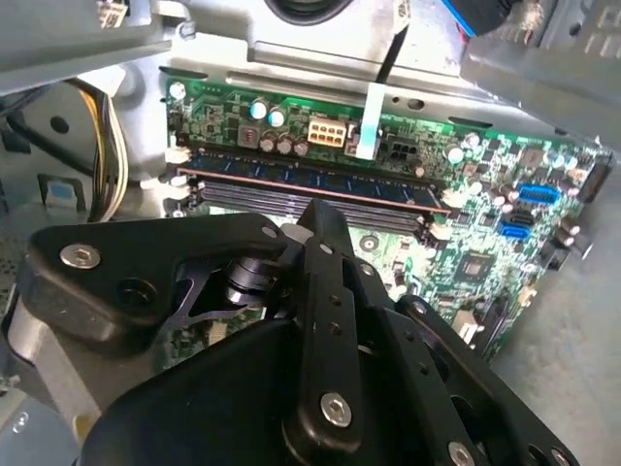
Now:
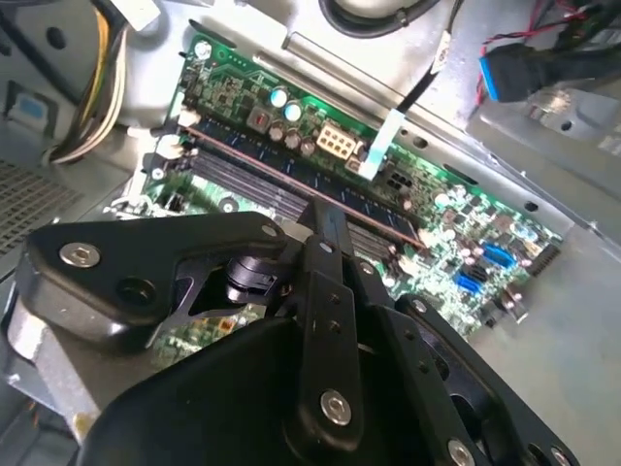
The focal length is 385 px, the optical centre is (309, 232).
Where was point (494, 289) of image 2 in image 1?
[547, 229]
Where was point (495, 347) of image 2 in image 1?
[567, 288]
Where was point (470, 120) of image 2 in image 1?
[461, 63]
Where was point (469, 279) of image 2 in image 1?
[514, 226]
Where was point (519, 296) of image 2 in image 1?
[577, 229]
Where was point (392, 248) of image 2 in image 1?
[420, 218]
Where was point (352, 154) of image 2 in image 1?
[347, 140]
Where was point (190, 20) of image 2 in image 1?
[160, 67]
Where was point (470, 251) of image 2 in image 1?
[504, 199]
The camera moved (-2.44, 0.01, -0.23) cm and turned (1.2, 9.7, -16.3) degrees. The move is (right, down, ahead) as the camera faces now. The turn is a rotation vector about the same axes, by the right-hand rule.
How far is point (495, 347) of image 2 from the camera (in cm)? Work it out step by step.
Match in image 1: (567, 288)
Lens distortion: small
Corrected for the turn = (567, 288) rotated by (-1.2, -9.7, 16.3) degrees = (459, 347)
Disparity in x = 459 - 495 = -36 px
Pixels from centre = 459 - 309 = 150 px
Depth = (focal length · move right - pixels from centre · move ahead) / disparity = (385 · (-2.44) - 150 · (-0.23)) / (-36) = (-939.4 - (-34.5)) / (-36) = -904.9 / (-36) = 25.1 cm
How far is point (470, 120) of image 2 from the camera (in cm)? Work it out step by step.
Match in image 1: (461, 63)
Lens distortion: small
Corrected for the turn = (461, 63) rotated by (-1.2, -9.7, 16.3) degrees = (426, 119)
Disparity in x = 426 - 470 = -44 px
Pixels from centre = 426 - 309 = 117 px
Depth = (focal length · move right - pixels from centre · move ahead) / disparity = (385 · (-2.44) - 117 · (-0.23)) / (-44) = (-939.4 - (-26.91)) / (-44) = -912.49 / (-44) = 20.7 cm
